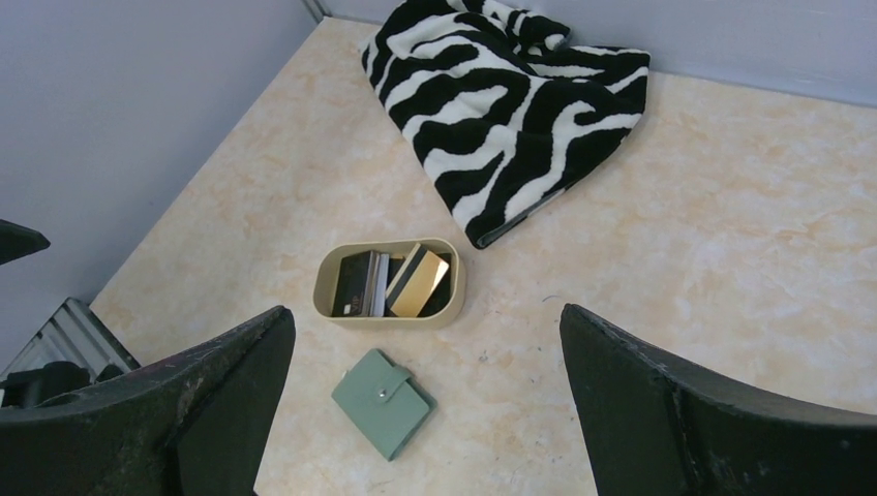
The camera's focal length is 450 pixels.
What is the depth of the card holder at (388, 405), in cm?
48.6
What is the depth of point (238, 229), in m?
0.716
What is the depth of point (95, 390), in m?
0.078
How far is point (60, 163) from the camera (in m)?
0.703
